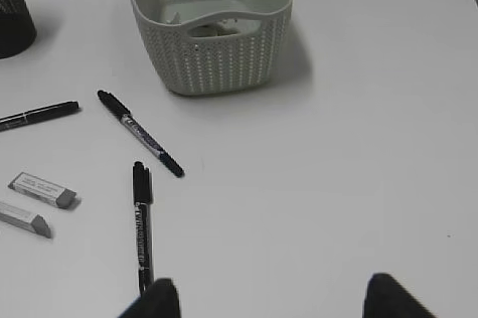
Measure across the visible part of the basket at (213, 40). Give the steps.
Real size ≈ 13.2 cm
Opposite edges: (143, 41), (282, 41)
Size in pixels = 282 - 143 = 139 px
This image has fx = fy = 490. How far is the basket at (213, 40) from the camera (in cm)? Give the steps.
Distance = focal length · real size / size in pixels = 490 · 13.2 / 139 = 46.5 cm
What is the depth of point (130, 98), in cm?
51.0
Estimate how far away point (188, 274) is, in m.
0.389
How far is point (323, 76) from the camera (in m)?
0.540
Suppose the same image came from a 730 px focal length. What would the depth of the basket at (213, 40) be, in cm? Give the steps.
Distance = focal length · real size / size in pixels = 730 · 13.2 / 139 = 69.3 cm
